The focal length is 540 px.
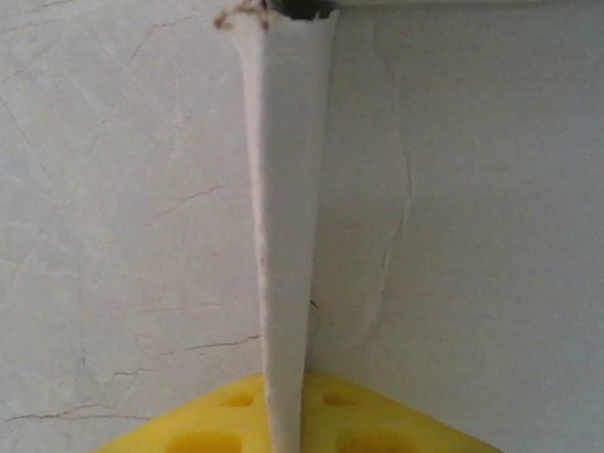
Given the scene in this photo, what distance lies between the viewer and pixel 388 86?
11.7 centimetres

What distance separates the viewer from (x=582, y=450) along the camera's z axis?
0.382 feet

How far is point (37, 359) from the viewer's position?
0.406 feet

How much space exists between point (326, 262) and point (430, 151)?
0.03 meters

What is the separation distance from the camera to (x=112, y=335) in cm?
12.3

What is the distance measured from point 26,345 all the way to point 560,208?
0.12 meters

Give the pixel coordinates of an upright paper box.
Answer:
(295,186)

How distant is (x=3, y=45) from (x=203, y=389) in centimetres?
9.6

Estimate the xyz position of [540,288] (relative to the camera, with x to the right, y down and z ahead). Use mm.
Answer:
(51, 13, 117)

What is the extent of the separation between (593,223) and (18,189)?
0.13 meters

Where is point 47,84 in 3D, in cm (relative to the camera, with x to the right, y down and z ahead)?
(-6.2, -3.4, 12.6)

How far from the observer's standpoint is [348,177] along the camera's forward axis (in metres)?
0.12

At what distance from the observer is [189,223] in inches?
4.84

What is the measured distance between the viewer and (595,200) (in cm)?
11.7

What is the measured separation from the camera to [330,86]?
0.12 m
